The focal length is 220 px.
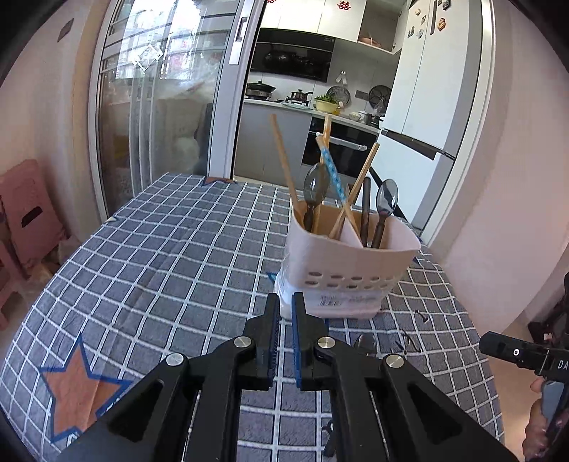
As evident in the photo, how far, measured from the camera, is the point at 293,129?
174.7 centimetres

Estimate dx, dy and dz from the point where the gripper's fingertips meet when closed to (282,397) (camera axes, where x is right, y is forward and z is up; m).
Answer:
(-0.004, 0.055, -0.123)

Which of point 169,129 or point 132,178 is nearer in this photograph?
point 169,129

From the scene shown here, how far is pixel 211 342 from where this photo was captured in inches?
8.67

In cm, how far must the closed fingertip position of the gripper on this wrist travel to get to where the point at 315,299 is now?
13.3

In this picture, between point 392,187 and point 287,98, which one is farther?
point 287,98

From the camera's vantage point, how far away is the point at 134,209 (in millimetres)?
400

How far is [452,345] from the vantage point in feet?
0.848

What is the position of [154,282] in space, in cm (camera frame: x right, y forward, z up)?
(-18.7, 26.7, -5.5)

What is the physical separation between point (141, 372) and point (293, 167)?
199.1 cm

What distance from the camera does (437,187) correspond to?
56.8cm

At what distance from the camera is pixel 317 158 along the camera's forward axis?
186.7 centimetres

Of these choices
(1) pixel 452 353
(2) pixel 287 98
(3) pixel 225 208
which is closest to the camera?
(1) pixel 452 353

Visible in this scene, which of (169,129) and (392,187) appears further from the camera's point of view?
(169,129)

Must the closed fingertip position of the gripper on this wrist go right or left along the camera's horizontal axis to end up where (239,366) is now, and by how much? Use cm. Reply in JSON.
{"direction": "left", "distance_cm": 1.7}

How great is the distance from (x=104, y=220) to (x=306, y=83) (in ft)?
7.178

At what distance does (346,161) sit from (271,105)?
2.741 ft

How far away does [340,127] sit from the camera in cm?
167.1

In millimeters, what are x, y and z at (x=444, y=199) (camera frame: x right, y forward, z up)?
(432, 481, 120)

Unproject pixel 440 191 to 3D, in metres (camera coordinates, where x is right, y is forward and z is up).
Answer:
(0.498, 0.572, 0.167)

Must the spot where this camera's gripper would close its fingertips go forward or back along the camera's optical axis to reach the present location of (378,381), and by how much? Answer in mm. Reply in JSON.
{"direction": "back", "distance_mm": 69}

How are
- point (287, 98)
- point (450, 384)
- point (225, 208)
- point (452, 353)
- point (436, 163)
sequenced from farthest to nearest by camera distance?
point (287, 98) > point (436, 163) > point (225, 208) > point (452, 353) > point (450, 384)

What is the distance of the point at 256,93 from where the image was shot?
1.756m

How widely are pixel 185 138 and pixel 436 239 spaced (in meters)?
0.812

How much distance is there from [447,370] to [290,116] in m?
1.962

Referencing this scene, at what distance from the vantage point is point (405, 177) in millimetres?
769

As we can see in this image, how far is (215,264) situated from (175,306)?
0.096 meters
